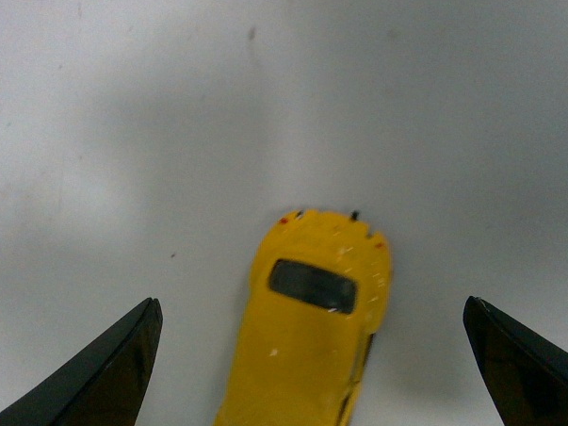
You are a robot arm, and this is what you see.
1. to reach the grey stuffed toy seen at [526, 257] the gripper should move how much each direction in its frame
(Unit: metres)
I don't see a grey stuffed toy.
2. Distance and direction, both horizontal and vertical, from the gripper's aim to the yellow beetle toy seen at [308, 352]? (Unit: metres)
Slide 0.001 metres right and 0.012 metres down.
